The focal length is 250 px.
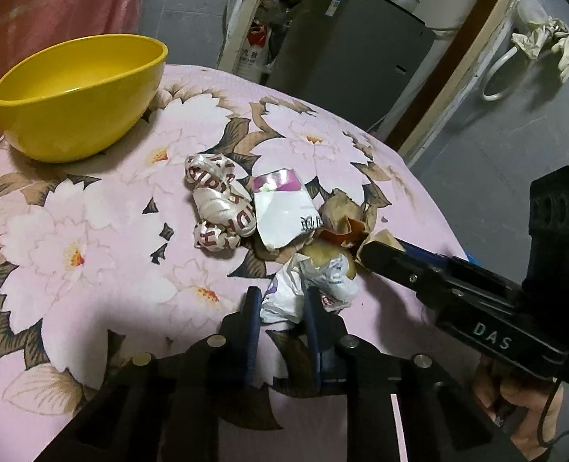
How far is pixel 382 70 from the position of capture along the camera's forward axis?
33.81 inches

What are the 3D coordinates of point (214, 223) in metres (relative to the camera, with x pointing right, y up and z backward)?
(-0.036, 0.004, -0.122)

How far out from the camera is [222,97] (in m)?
0.18

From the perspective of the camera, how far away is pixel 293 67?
989 mm

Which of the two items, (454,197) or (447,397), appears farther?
(454,197)

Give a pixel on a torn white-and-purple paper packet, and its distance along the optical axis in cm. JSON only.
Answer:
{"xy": [283, 211], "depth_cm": 13.4}

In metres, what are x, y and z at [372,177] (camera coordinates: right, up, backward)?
(0.076, 0.047, -0.200)

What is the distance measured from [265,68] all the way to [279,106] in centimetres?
137.0

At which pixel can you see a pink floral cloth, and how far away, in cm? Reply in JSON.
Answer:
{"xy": [79, 243], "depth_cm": 9.4}

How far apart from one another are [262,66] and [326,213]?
1464 mm

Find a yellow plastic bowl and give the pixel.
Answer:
(75, 95)

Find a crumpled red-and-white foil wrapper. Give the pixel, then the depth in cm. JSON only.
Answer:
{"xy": [217, 207], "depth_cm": 12.2}

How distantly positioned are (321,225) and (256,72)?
1471 millimetres

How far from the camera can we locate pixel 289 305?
0.12 meters

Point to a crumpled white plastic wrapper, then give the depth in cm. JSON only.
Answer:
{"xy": [286, 296], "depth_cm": 11.9}

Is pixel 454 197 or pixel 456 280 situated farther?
pixel 454 197

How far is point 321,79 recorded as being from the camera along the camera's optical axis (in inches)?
34.42

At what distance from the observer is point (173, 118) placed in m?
0.16

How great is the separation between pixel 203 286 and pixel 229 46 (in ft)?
1.86

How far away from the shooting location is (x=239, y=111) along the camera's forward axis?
177 millimetres

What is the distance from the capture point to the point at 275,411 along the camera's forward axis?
8.3cm

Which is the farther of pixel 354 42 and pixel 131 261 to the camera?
pixel 354 42
